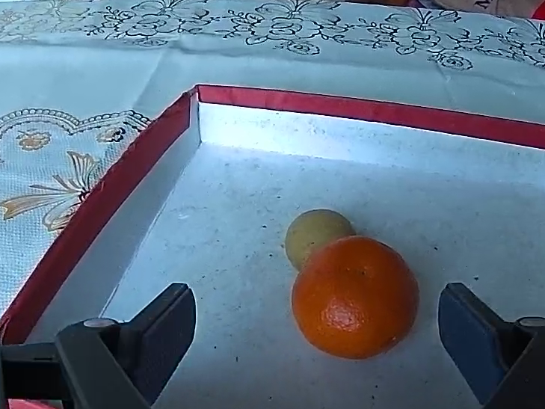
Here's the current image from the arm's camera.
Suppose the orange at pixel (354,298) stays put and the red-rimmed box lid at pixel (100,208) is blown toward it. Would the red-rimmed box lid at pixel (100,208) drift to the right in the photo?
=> yes
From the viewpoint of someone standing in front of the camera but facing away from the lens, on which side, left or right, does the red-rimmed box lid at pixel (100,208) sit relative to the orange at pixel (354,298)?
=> left
